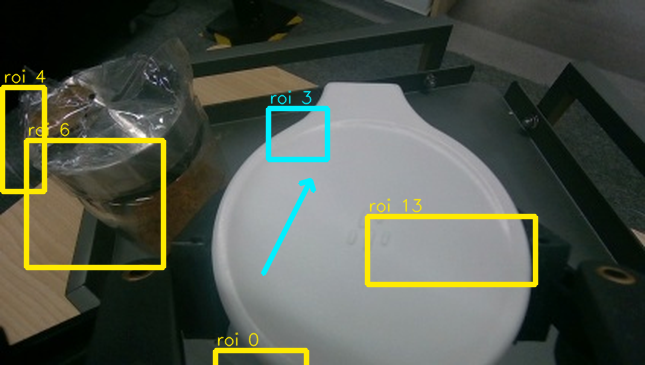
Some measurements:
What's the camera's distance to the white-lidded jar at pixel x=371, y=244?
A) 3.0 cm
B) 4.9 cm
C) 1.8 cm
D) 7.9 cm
D
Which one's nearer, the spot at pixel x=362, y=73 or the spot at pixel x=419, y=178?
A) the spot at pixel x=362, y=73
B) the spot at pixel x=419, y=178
B
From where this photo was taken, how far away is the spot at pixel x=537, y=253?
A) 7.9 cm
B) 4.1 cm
A
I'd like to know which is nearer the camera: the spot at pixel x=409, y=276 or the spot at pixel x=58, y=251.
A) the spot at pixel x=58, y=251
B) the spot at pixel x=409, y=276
B
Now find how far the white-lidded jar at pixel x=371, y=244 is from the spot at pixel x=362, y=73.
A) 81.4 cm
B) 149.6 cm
B
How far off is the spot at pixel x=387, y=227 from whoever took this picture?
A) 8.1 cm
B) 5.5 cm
A
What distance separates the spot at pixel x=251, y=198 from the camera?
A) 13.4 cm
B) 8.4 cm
B
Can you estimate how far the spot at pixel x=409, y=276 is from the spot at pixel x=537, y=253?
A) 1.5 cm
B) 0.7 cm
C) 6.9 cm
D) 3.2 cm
D
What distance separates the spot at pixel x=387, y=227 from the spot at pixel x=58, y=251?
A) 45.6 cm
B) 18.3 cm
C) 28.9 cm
A
